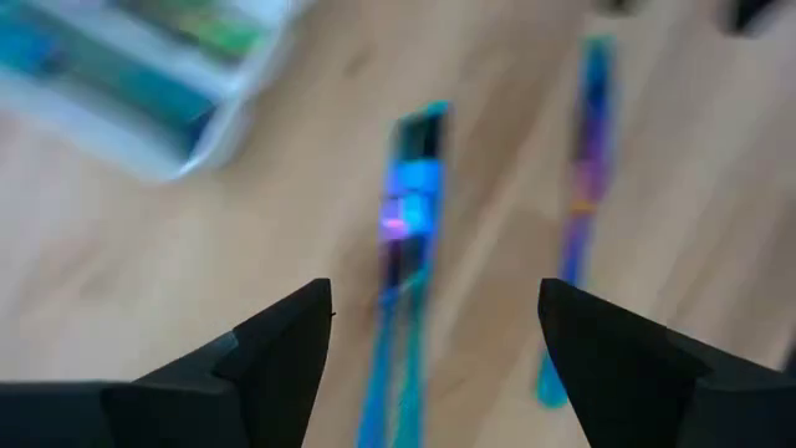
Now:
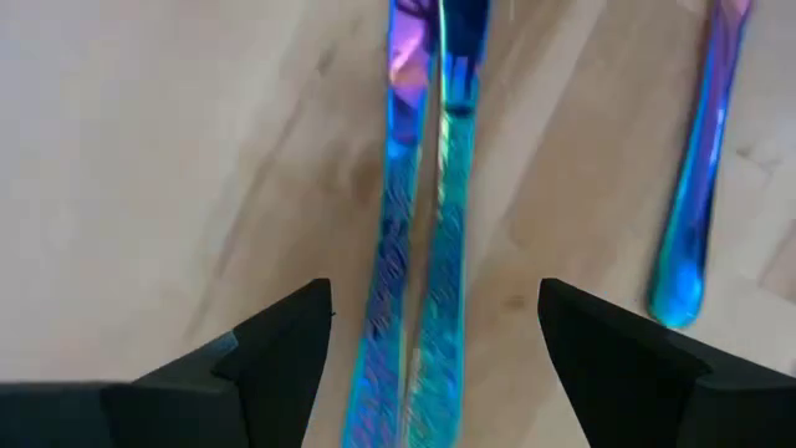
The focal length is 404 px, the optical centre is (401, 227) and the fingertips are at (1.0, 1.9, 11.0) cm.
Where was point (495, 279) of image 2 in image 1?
[444, 371]
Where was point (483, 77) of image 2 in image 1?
[433, 256]
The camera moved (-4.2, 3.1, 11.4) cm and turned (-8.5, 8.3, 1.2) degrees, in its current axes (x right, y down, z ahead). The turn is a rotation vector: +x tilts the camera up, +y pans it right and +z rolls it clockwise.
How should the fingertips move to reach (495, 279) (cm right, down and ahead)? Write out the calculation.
Match in image 1: (444, 371)
Lens distortion: small
With the camera's turn undone = (444, 371) rotated by (8.5, -8.3, -1.2) degrees = (387, 305)
Shift in x = 387 - 495 = -108 px
Pixels from centre = 387 - 401 = -14 px
Depth = (focal length × move right - pixels from centre × move ahead) / shift = (404 × (-4.2) - (-14) × 11.4) / (-108) = (-1696.8 - (-159.6)) / (-108) = -1537.2 / (-108) = 14.2 cm
Right of the camera = (x - centre x) × depth / focal length = (495 - 401) × 14.2 / 404 = 3.3 cm
Down from the camera = (y - centre y) × depth / focal length = (279 - 227) × 14.2 / 404 = 1.8 cm
Offset = (right, down, depth) - fingertips = (3.3, 1.8, 14.2) - (1.0, 1.9, 11.0) = (2.3, -0.1, 3.2) cm
Between the fingers? no
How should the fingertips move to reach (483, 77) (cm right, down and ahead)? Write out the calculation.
Match in image 1: (433, 256)
Lens distortion: small
With the camera's turn undone = (433, 256) rotated by (8.5, -8.3, -1.2) degrees = (374, 196)
Shift in y = 196 - 77 = 119 px
Pixels from centre = 196 - 227 = -31 px
Depth = (focal length × move down - pixels from centre × move ahead) / shift = (404 × 3.1 - (-31) × 11.4) / 119 = (1252.4 - (-353.4)) / 119 = 1605.8 / 119 = 13.5 cm
Right of the camera = (x - centre x) × depth / focal length = (483 - 401) × 13.5 / 404 = 2.7 cm
Down from the camera = (y - centre y) × depth / focal length = (77 - 227) × 13.5 / 404 = -5.0 cm
Offset = (right, down, depth) - fingertips = (2.7, -5.0, 13.5) - (1.0, 1.9, 11.0) = (1.7, -6.9, 2.5) cm
Between the fingers? no
